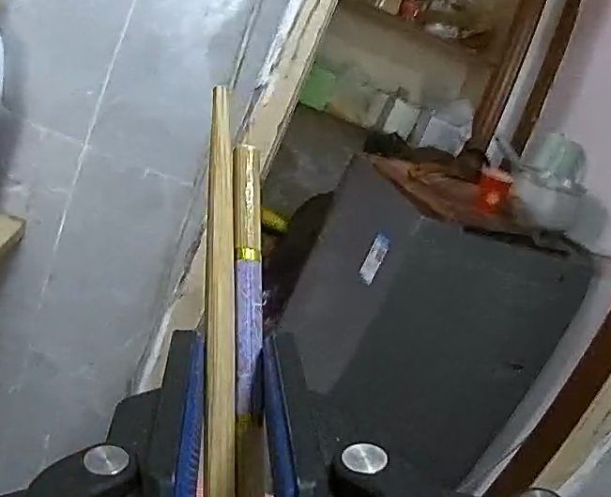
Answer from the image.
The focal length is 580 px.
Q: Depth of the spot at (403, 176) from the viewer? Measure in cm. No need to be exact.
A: Its depth is about 126 centimeters.
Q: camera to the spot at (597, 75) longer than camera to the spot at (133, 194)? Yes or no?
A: yes
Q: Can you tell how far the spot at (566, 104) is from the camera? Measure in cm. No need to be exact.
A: Depth: 158 centimeters.
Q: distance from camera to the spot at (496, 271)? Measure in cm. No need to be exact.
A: The spot at (496, 271) sits about 114 centimeters away.
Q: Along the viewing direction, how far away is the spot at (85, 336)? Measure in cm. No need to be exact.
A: 70 centimeters from the camera.
